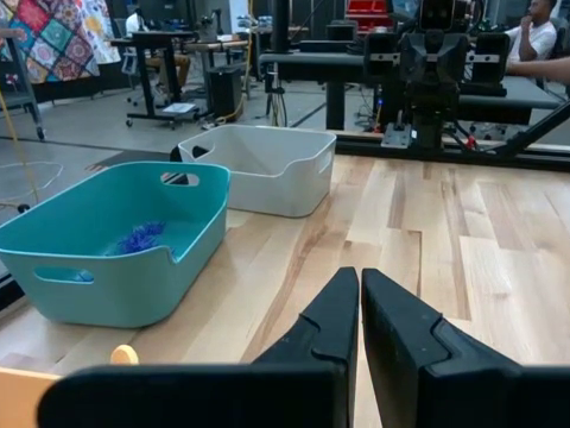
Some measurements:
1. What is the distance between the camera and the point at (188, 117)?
446.8 centimeters
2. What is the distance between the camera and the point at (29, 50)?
515.6 centimeters
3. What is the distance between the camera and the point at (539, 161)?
62.5 centimeters
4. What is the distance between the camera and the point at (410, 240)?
43.9 centimeters
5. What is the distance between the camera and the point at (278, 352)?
6.2 centimeters
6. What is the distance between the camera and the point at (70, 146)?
382.2 centimeters
